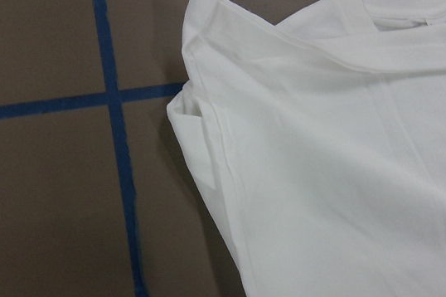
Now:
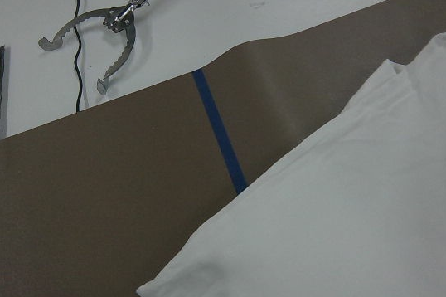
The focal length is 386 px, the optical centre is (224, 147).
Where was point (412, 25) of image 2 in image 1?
out of view
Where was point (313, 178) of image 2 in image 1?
out of view
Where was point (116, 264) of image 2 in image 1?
out of view
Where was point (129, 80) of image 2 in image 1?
out of view
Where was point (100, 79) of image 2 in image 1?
out of view
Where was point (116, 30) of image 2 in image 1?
out of view
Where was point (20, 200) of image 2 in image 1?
out of view
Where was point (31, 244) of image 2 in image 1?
out of view
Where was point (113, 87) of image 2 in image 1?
out of view
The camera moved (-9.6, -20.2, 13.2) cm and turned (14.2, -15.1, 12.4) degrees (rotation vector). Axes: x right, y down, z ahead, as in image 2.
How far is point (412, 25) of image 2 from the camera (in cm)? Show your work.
In image 1: out of view, so can't triangulate
Depth ≈ 35.2 cm
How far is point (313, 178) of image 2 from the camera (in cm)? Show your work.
In image 1: out of view, so can't triangulate
Depth ≈ 29.2 cm
